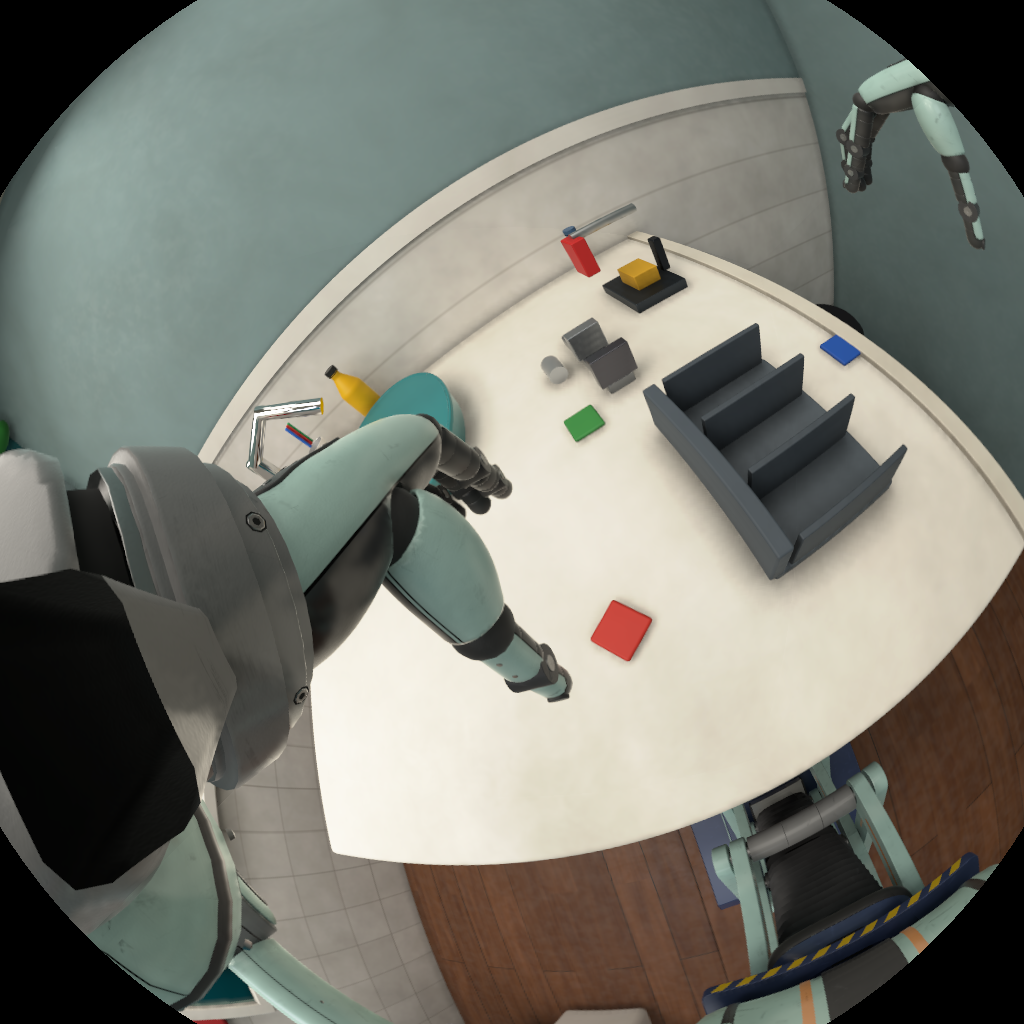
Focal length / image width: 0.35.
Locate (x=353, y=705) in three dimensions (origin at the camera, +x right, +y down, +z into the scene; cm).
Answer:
(-28.1, 34.3, 53.8)

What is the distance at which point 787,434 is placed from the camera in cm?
34.8

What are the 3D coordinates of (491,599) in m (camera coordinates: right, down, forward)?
(-0.006, 0.025, 0.102)

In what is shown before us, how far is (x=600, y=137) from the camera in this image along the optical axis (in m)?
0.543

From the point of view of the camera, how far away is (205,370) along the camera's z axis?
0.720m

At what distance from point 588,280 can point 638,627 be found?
812mm

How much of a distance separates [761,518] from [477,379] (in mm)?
672

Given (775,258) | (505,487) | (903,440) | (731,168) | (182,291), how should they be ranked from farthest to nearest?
1. (775,258)
2. (731,168)
3. (182,291)
4. (903,440)
5. (505,487)

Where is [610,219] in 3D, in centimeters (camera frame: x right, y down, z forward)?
(18.3, -54.4, 50.3)

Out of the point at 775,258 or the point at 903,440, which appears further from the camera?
the point at 775,258

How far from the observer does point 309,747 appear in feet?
3.957

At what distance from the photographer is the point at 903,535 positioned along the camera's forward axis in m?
0.230

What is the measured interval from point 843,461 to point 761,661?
9.79 inches

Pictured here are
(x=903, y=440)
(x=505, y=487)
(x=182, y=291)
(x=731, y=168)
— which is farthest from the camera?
(x=731, y=168)

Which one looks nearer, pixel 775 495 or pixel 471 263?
pixel 775 495

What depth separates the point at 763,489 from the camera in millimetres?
325

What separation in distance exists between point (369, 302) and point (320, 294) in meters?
0.133

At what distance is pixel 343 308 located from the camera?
0.764 metres

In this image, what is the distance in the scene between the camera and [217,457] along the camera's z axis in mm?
932

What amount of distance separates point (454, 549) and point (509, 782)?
1.348ft

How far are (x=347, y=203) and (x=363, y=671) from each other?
3.298 ft

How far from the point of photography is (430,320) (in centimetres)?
86.5

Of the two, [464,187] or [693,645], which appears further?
[464,187]
